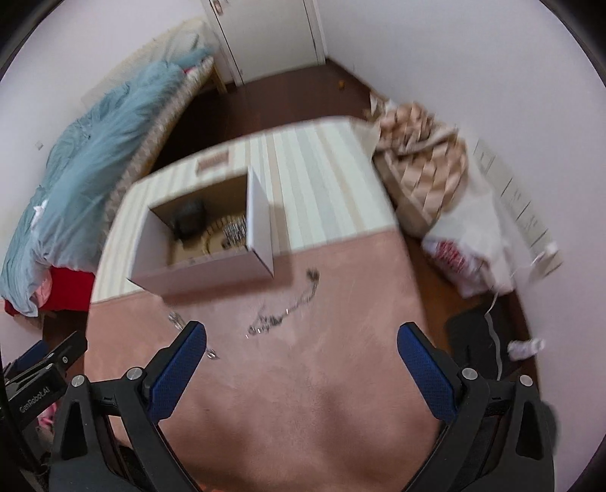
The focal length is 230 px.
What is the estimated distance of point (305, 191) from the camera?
33.0 cm

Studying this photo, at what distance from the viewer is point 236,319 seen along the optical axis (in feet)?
0.86

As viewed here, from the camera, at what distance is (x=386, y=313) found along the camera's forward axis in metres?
0.23

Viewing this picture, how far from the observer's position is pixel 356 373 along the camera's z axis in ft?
0.69

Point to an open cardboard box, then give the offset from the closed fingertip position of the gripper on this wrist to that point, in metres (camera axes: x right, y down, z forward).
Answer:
[211,272], offset (-0.101, -0.019, 0.118)

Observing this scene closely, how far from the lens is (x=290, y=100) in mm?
1381

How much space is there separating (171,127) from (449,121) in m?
1.17

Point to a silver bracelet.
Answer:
[176,320]

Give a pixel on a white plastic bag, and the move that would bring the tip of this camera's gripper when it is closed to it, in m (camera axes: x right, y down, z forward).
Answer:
(474, 242), offset (0.434, -0.075, 0.345)

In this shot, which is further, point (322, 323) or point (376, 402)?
point (322, 323)

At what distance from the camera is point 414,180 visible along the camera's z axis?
0.62 m

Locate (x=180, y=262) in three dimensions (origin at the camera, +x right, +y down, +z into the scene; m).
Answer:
(-0.182, 0.008, 0.318)

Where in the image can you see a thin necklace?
(275, 320)

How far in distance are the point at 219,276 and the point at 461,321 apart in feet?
2.23

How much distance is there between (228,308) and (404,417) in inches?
9.19

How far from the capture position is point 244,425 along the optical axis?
200 mm

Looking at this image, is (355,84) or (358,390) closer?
(358,390)

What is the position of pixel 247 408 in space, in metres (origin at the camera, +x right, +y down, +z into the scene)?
(-0.058, 0.163, 0.210)

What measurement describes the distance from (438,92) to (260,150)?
73.4cm

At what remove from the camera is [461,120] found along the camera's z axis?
54.8 centimetres

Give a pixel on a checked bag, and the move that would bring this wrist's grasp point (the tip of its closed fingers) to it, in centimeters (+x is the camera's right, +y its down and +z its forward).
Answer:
(424, 177), offset (37.0, -27.7, 47.8)

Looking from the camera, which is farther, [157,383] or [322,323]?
[322,323]
